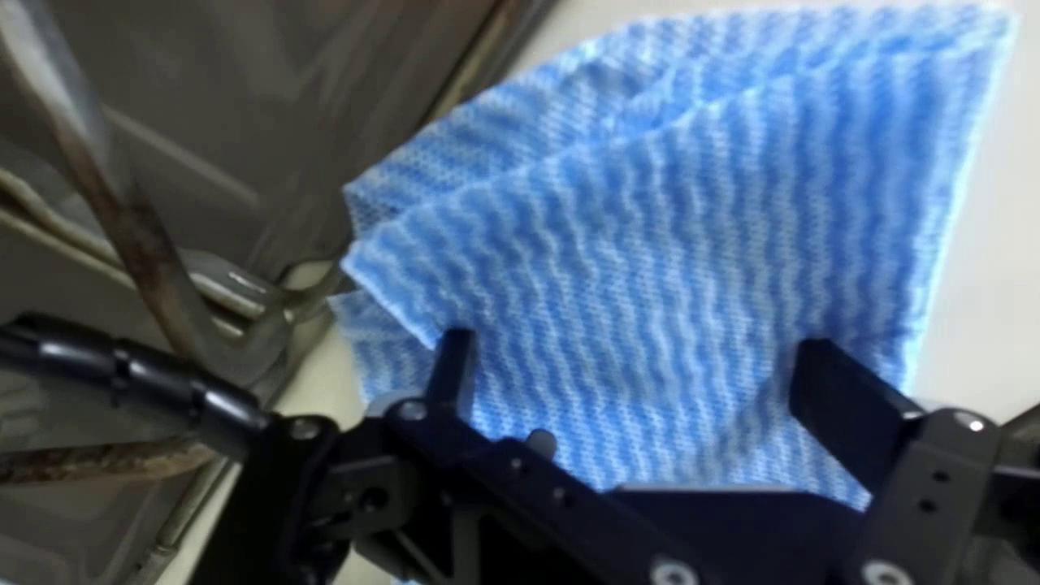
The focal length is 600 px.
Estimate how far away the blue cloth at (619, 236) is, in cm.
13.2
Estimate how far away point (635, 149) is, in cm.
12.0
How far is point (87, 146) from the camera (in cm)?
9.8
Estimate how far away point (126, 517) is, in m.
0.21
